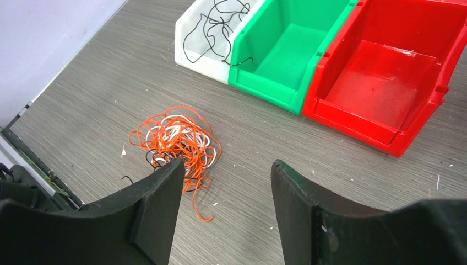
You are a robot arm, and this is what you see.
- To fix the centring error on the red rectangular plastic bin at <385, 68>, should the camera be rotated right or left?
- Right.
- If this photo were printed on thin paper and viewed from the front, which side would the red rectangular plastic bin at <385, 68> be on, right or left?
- Right.
